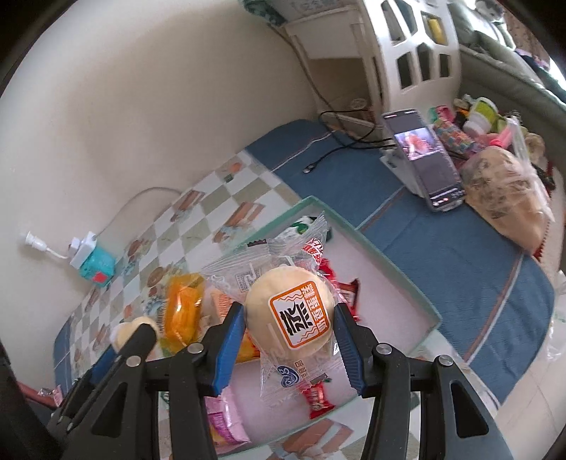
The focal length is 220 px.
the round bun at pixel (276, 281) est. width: 4.6 centimeters.
